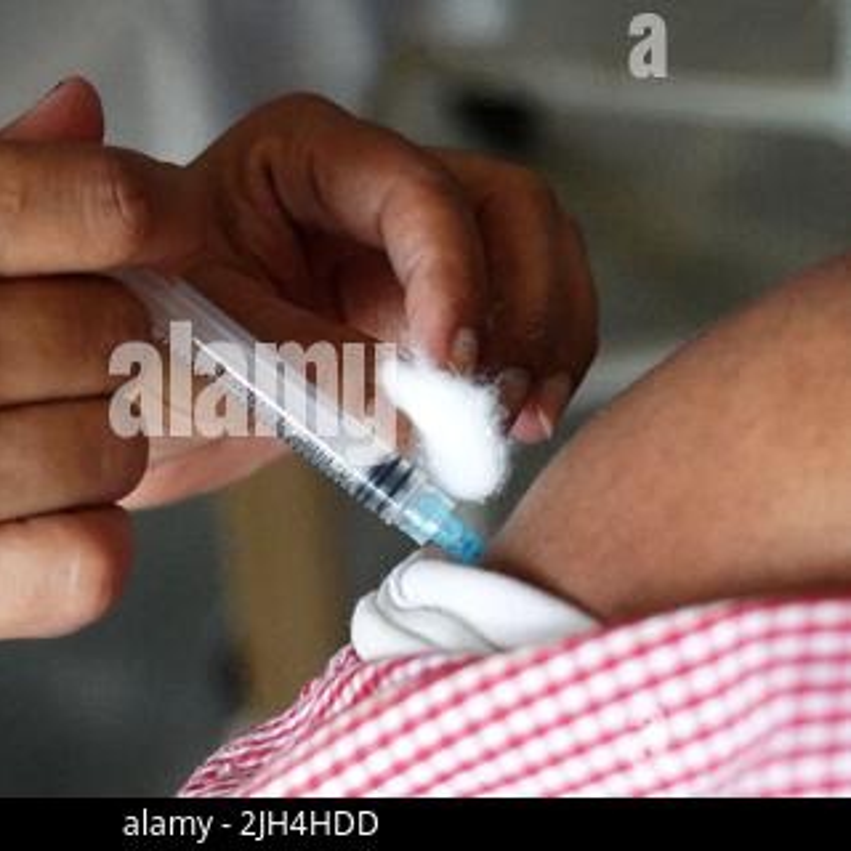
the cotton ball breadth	0.02 meters
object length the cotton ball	0.03 meters
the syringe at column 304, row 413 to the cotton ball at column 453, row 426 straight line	0.03 meters
